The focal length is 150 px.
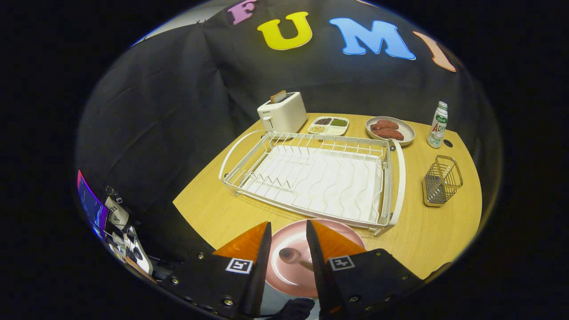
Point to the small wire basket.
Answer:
(441, 180)

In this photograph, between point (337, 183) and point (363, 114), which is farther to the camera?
point (363, 114)

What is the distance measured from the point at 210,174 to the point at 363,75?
2.677ft

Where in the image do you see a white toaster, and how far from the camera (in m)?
[284,113], 0.493 m

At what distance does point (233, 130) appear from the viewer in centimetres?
106.3

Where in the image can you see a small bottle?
(438, 124)

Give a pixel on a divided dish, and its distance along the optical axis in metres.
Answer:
(329, 126), 0.556 metres

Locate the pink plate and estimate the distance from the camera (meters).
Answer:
(284, 271), 0.193 meters

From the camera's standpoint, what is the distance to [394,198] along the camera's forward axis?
25.8 centimetres

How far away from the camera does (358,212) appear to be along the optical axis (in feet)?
0.86

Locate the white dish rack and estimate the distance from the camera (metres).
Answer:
(311, 178), 0.372 metres

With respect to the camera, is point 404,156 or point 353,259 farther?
point 404,156

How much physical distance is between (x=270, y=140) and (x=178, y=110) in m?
0.77

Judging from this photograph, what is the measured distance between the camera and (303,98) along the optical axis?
69.8 cm

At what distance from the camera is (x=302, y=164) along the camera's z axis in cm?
42.1

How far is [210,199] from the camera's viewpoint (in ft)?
1.34

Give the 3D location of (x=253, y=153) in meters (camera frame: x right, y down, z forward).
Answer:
(-0.107, -0.042, 0.426)

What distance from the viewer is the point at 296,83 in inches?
25.40

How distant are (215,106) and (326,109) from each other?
2.530ft

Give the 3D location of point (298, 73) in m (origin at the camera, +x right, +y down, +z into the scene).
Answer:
(0.046, -0.534, 0.590)

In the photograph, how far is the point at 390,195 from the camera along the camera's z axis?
7.88 inches

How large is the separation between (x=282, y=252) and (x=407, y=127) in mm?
624

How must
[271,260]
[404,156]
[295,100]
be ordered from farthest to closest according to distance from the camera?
[295,100], [404,156], [271,260]
